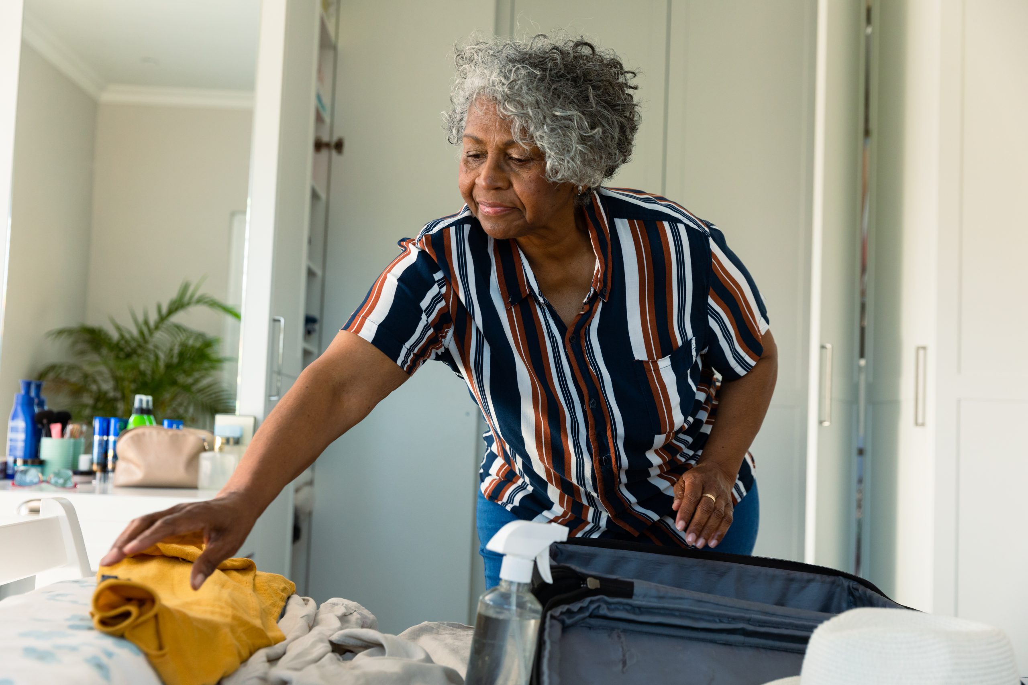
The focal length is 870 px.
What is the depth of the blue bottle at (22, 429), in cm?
240.6
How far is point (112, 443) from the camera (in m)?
2.482
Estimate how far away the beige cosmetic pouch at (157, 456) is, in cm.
227.1
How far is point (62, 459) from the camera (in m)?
2.416
